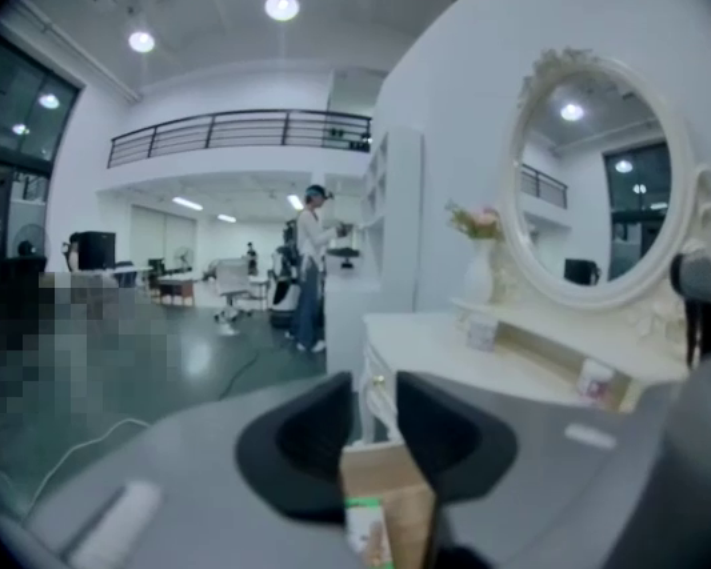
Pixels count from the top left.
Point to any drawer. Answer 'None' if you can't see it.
x=379, y=385
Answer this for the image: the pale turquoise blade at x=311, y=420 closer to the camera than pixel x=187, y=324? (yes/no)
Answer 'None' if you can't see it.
None
